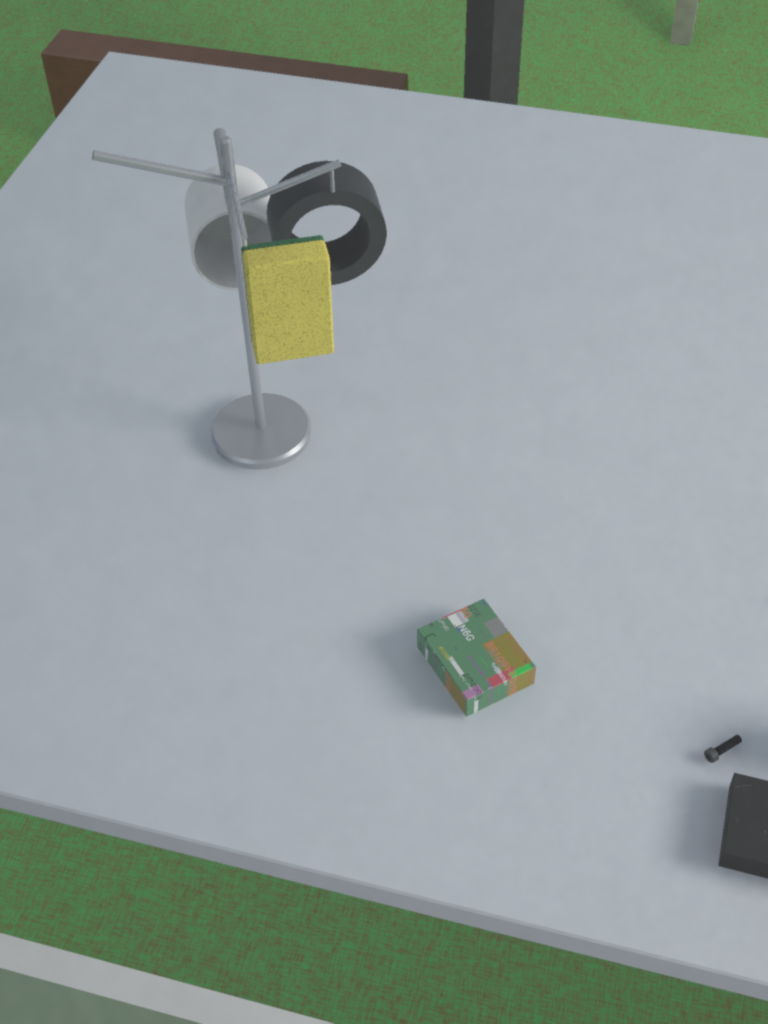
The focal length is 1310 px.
Q: Ranking pixel (354,12) and the bolt located at (721,749) by distance from the camera, which comes out farther?
(A) the bolt located at (721,749)
(B) pixel (354,12)
A: (B)
Q: Of the two, the sponge located at (289,298) and pixel (435,572), which is closest to the camera?
(A) pixel (435,572)
(B) the sponge located at (289,298)
A: (B)
Q: Is the box located at (475,657) nearer to the point the photo was taken from than pixel (338,221)?
(A) No
(B) Yes
A: (B)
Q: Looking at this photo, what's the depth of pixel (328,322)?
(A) 11.2 inches
(B) 5.7 inches
(C) 22.1 inches
(D) 43.7 inches
A: (D)
Q: What's the camera depth reading for pixel (274,451)?
(A) 53.5 inches
(B) 92.1 inches
(C) 18.0 inches
(D) 31.1 inches
A: (A)
Q: What's the camera's distance to pixel (356,172)?
(A) 48.1 inches
(B) 34.3 inches
(C) 17.4 inches
(D) 24.4 inches
A: (A)
Q: If I'm looking through this camera, how far away is pixel (283,267)?
(A) 150.9 inches
(B) 41.6 inches
(C) 21.9 inches
(D) 79.3 inches
A: (B)
Q: Quick check: how far is pixel (283,267) from the sponge located at (289,298)?
(A) 1.3 inches
(B) 2.0 inches
A: (A)
